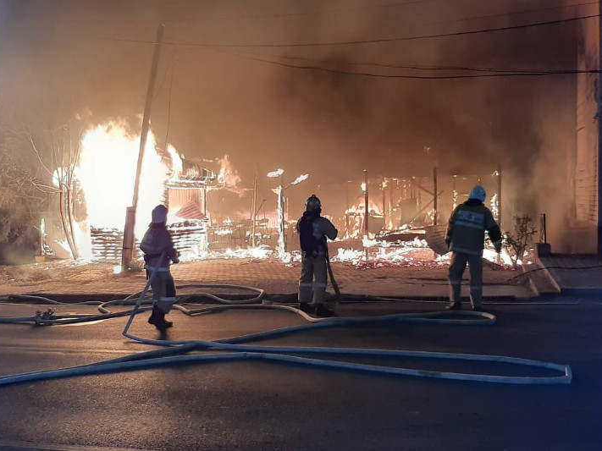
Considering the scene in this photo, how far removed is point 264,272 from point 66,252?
8696 mm

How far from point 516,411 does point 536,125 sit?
13879 mm

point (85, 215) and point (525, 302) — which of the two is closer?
point (525, 302)

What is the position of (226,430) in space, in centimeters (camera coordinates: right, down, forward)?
(-50, 136, 347)

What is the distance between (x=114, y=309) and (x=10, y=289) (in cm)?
378

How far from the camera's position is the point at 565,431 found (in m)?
3.36

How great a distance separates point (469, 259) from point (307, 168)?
1919 centimetres

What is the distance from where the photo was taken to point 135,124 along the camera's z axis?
16.2 meters

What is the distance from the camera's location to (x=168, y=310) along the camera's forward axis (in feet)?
21.9

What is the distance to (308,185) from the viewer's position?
29.6 m

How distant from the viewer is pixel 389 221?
25782mm

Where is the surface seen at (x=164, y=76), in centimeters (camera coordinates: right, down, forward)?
(-411, -449, 1566)

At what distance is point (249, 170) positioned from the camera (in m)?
28.0

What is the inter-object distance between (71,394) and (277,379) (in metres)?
1.69

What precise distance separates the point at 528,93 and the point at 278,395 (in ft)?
49.3

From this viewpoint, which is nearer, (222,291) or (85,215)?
(222,291)

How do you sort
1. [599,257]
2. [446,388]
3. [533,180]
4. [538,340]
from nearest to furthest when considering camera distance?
[446,388], [538,340], [599,257], [533,180]

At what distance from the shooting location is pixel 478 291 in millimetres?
7209

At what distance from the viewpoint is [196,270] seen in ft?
43.6

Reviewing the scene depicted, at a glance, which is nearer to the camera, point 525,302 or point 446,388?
point 446,388

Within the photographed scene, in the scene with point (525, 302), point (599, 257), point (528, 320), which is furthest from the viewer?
point (599, 257)

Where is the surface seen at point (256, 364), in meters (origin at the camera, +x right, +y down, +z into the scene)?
(-0.42, 1.32, 4.96)

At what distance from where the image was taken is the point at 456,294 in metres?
7.27
